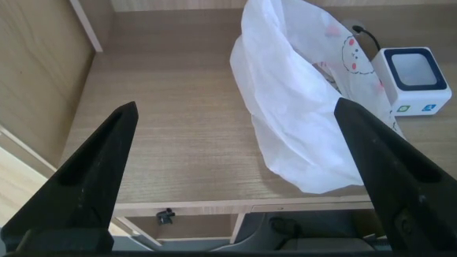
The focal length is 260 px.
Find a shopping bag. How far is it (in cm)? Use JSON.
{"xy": [294, 91], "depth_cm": 36.3}
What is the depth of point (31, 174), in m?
0.443
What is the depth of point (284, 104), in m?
0.365
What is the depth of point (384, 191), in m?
0.091
